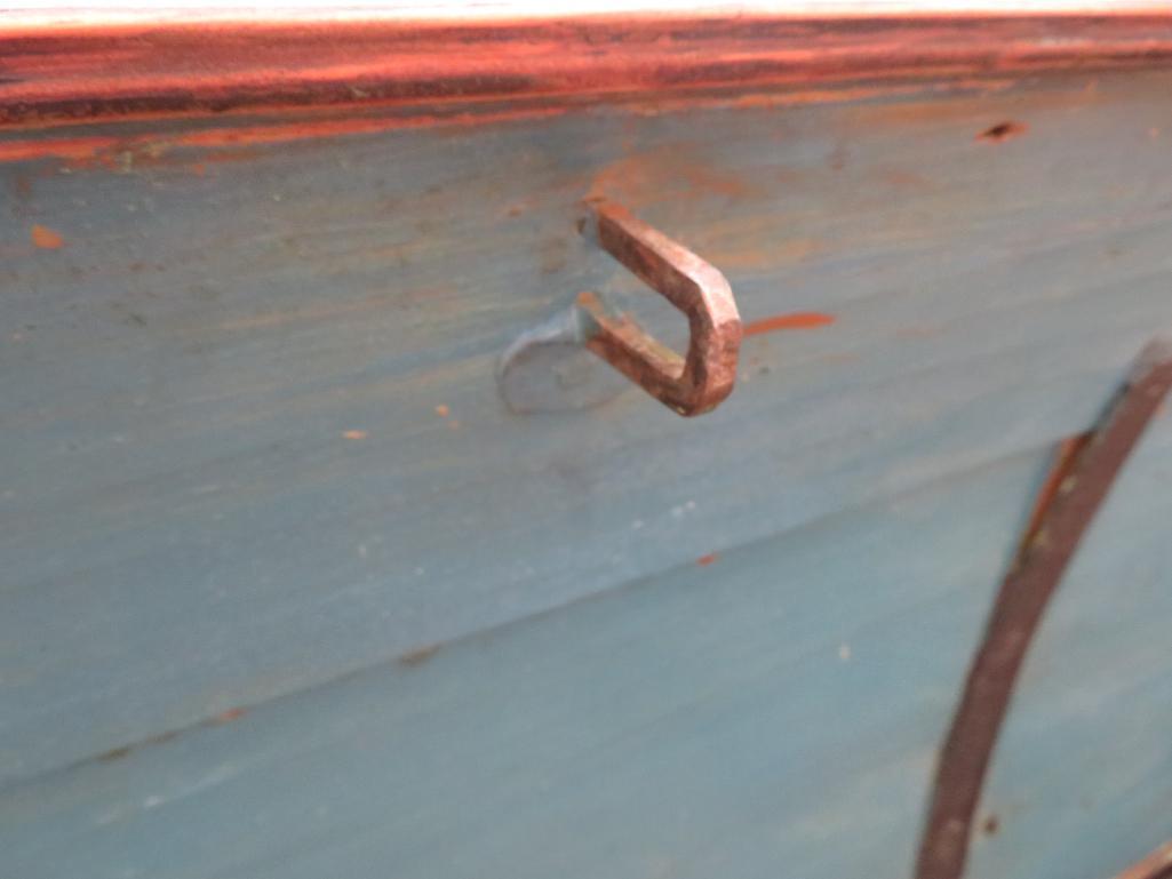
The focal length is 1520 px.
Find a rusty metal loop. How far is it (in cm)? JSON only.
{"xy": [685, 294], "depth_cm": 27.2}
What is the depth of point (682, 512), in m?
0.367
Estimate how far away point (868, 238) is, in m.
0.340
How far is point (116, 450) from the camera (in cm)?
28.5
